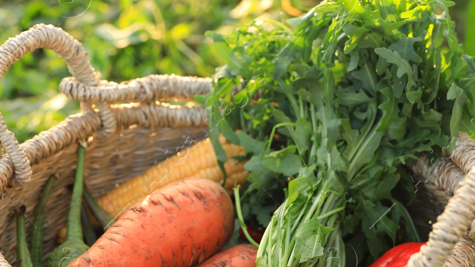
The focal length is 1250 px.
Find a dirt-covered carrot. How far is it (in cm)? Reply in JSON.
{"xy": [144, 248], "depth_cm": 80.5}
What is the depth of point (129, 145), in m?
0.91
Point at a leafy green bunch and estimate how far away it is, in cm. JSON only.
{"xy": [341, 129], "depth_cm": 78.8}
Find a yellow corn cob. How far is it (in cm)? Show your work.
Pixel: (176, 171)
Opposite edges: (99, 200), (242, 152)
Size in pixels = √((242 − 99)² + (200 − 152)²) = 151 px
Real size ≈ 10.6 cm
Depth = focal length × real size / size in pixels = 1250 × 10.6 / 151 = 87.7 cm
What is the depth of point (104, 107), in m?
0.86
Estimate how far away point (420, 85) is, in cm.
76.8
